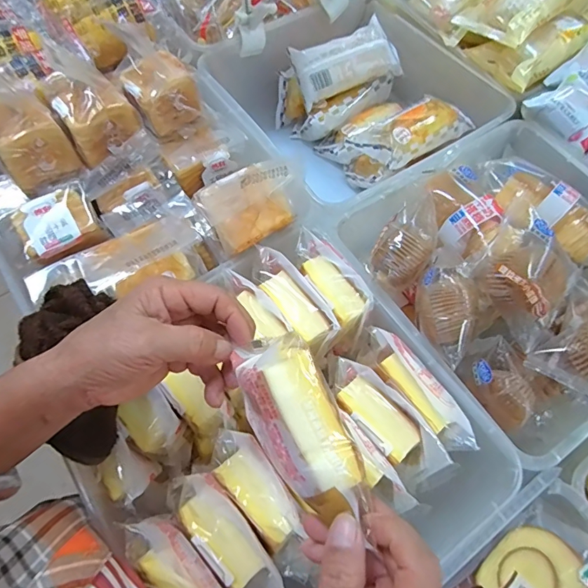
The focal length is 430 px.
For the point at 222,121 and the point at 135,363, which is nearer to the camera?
the point at 135,363

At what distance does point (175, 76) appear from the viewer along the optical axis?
45.6 centimetres

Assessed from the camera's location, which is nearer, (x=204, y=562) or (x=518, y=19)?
(x=204, y=562)

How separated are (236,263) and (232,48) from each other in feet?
0.981

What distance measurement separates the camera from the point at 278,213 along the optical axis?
1.320ft

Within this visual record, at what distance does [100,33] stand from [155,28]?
6.1 centimetres

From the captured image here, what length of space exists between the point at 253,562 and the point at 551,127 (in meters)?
0.506

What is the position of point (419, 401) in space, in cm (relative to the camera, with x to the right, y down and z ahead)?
(10.2, 8.8, 34.8)

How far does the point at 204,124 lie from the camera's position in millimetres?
503

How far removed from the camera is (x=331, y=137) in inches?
23.76

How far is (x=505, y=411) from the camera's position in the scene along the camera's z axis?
35.0 cm

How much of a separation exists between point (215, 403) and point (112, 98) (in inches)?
13.84

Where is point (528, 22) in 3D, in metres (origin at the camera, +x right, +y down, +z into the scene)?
(0.243, -0.281, 0.441)

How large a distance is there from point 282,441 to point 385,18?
0.563 meters

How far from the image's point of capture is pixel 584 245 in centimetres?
37.8

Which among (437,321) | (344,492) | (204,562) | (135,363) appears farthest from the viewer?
(437,321)

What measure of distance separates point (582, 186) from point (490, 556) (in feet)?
1.197

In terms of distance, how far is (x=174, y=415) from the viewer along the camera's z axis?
346 mm

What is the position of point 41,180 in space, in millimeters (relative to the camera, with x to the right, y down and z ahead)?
(-258, -116, 445)

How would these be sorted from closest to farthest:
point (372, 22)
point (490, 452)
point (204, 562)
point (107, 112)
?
point (204, 562) < point (490, 452) < point (107, 112) < point (372, 22)

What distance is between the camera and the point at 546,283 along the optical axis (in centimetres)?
36.9

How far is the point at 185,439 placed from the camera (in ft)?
1.297

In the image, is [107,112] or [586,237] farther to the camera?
[107,112]
